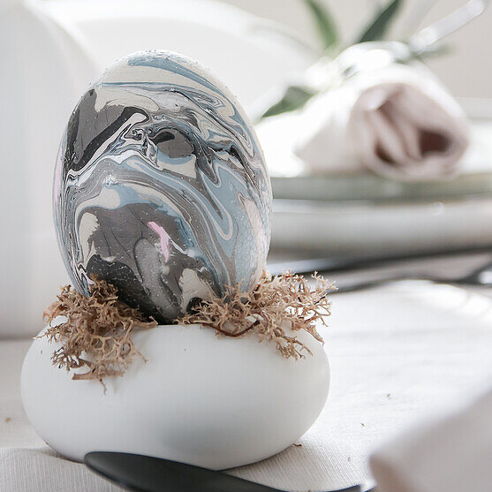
Would a 7 cm slot accommodate the marbled easter egg widthwise? Yes or no? Yes.
Estimate how far from the lens the marbled easter egg is. In centimeters, please. No need to be exact. Approx. 35 cm.
How long is the white ceramic egg holder, measured along its longest visible side, in centimeters? No need to be exact. Approx. 7 cm.
Give me the depth of the white ceramic egg holder. In centimeters, please. No need to be exact. Approx. 33 cm.
Report the point-to-point distance between the marbled easter egg at (162, 186) and the white ceramic egg holder at (181, 398). In centimeters, please. No need to be exact. Approx. 5 cm.
